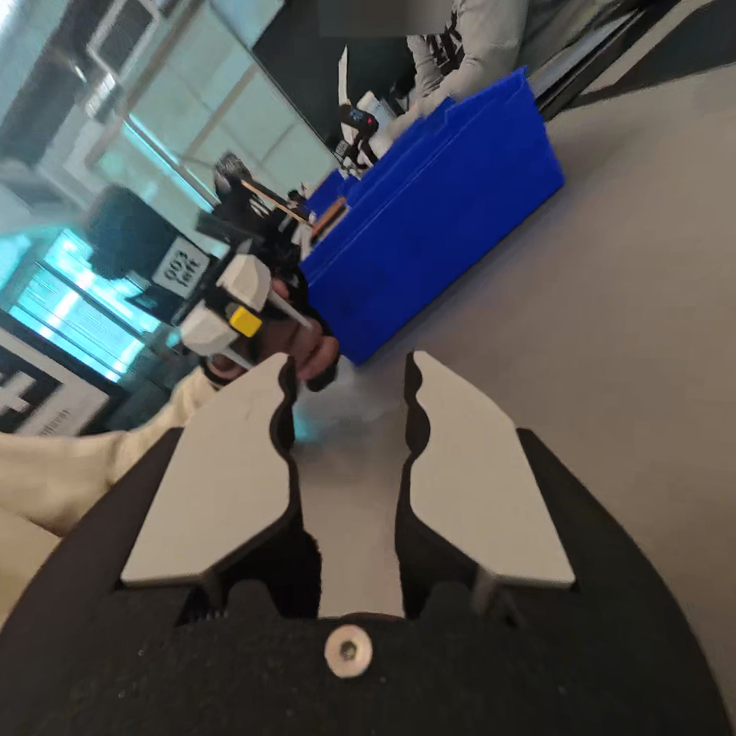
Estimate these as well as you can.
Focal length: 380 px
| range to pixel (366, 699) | 4.3 cm |
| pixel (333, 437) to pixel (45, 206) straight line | 511.2 cm |
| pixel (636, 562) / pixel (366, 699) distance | 5.0 cm |
